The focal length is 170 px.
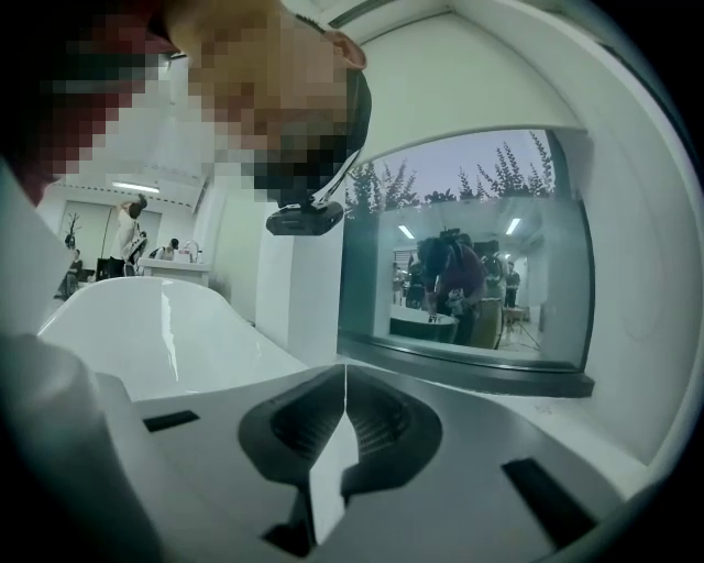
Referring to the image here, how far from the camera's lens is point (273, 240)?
477 millimetres

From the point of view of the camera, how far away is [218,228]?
158.0cm

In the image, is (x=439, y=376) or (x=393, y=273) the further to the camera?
(x=393, y=273)

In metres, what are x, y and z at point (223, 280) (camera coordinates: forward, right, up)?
(1.291, -1.130, 0.025)

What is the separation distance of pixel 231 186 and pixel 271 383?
239.9 cm

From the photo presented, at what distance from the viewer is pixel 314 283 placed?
47.8cm

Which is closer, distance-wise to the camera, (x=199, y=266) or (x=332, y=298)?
(x=332, y=298)

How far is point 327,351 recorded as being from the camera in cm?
53.1

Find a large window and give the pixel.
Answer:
(472,252)

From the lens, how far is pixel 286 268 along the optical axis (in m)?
0.423

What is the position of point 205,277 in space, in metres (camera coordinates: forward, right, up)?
(0.991, -1.054, 0.044)

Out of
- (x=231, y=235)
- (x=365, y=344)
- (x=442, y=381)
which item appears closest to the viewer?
(x=442, y=381)

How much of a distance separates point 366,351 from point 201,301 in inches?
32.22

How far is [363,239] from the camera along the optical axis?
80.8 centimetres

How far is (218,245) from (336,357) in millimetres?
1864

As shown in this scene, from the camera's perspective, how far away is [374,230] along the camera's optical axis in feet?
2.591

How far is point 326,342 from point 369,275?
0.399m

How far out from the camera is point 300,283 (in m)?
0.437
